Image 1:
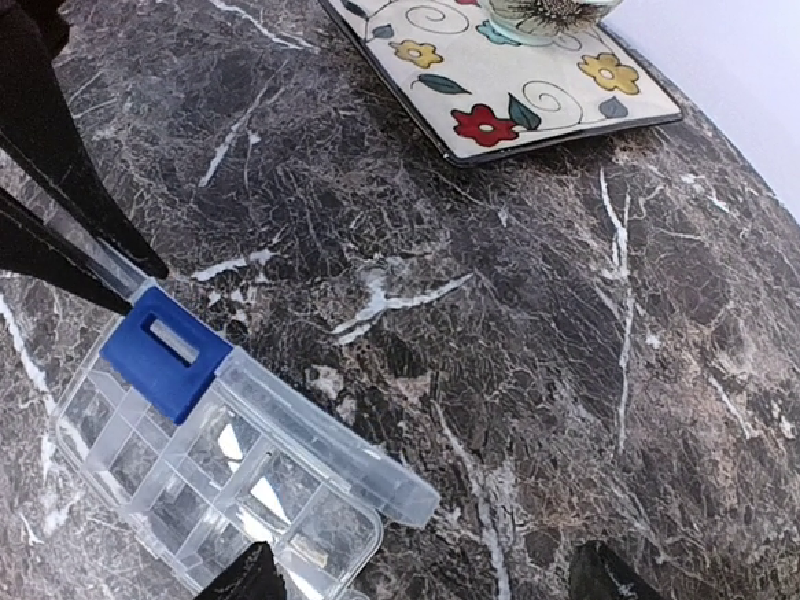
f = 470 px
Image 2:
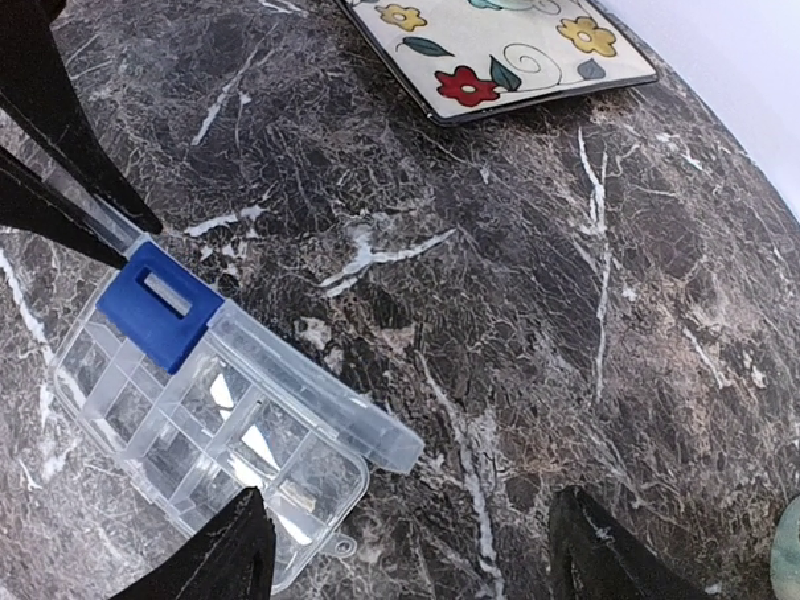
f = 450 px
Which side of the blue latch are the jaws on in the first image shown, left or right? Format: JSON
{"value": "right"}
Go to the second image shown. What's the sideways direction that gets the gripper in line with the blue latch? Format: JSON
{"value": "left"}
